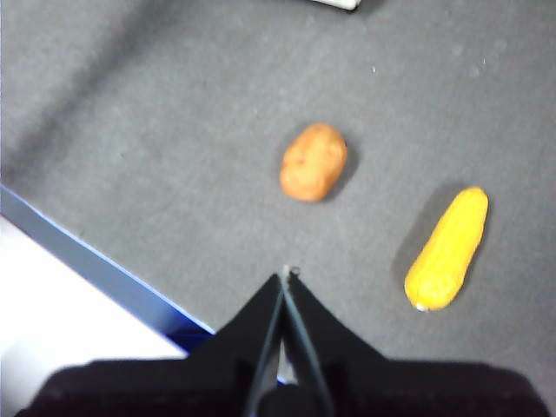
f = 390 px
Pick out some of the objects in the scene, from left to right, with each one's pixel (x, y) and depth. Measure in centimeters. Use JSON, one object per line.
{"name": "white object", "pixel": [52, 319], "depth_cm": 43.0}
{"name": "brown potato", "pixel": [312, 164], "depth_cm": 40.3}
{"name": "yellow zucchini", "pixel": [434, 279], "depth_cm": 35.1}

